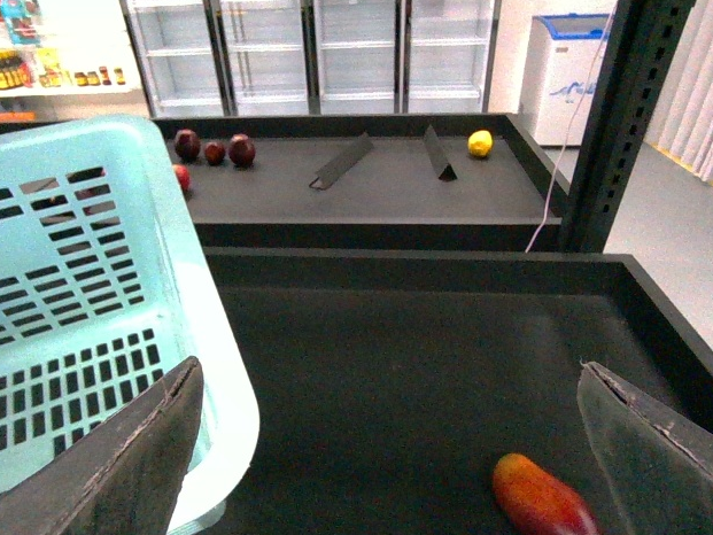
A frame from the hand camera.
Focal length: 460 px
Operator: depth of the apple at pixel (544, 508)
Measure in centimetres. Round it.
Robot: 43 centimetres.
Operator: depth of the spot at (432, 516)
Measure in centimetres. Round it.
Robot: 47 centimetres.
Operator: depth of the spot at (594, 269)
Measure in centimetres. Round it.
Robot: 76 centimetres.
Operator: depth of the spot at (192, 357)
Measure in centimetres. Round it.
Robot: 10 centimetres.
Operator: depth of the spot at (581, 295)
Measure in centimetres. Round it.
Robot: 78 centimetres.
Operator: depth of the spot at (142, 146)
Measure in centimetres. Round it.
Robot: 31 centimetres.
